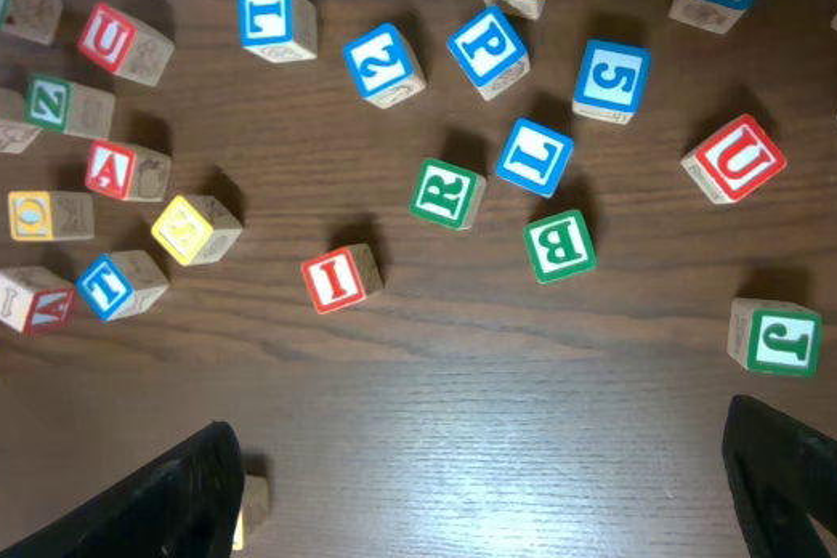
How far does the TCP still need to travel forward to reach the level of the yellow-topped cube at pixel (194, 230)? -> approx. 200 mm
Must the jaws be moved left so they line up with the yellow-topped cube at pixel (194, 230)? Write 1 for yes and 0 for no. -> 1
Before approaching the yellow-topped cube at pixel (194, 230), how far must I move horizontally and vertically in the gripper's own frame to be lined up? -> 154 mm left, then 31 mm down
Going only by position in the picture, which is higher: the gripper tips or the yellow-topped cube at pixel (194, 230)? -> the yellow-topped cube at pixel (194, 230)
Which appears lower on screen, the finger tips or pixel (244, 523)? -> pixel (244, 523)
